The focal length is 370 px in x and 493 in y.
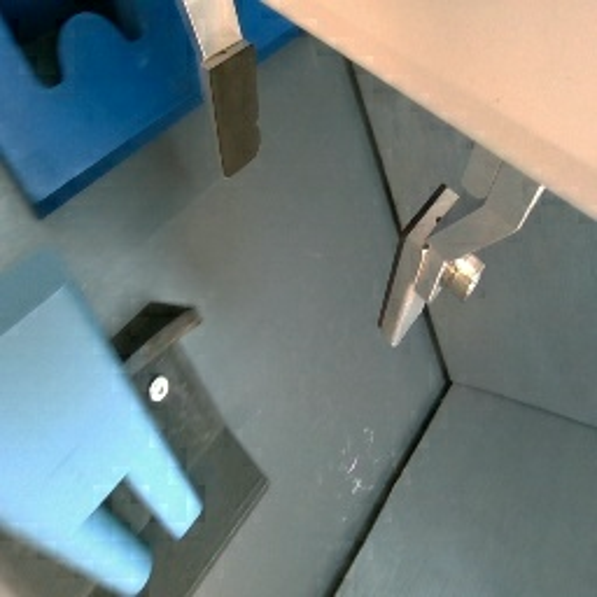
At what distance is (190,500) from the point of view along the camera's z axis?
0.652ft

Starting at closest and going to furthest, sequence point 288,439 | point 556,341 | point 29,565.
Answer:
point 29,565 → point 288,439 → point 556,341

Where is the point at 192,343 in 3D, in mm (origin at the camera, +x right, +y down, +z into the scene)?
(-64, 22, 234)

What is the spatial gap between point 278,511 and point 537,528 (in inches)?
9.40

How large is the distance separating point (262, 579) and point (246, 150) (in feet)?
0.762

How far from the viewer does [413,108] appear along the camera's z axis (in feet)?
0.986

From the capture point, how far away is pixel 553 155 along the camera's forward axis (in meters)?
0.068

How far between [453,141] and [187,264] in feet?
0.753

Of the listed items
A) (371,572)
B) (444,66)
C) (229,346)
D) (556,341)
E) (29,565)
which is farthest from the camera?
(556,341)

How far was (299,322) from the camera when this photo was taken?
0.281 metres

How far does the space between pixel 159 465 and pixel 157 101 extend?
0.418 ft

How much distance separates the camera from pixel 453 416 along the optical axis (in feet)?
1.196

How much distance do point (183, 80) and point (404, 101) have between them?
0.641 feet

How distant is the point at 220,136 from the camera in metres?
0.136

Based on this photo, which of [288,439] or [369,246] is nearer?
[288,439]

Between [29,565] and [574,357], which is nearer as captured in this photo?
[29,565]

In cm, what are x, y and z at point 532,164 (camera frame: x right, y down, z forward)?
(4.7, -2.0, 7.0)

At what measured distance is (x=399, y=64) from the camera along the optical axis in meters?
0.079

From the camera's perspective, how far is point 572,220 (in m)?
0.307

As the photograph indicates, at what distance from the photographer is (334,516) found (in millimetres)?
304

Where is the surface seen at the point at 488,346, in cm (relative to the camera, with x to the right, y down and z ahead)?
(19.6, 3.6, 35.9)

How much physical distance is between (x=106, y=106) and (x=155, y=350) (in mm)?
84

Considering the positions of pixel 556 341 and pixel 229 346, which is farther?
pixel 556 341
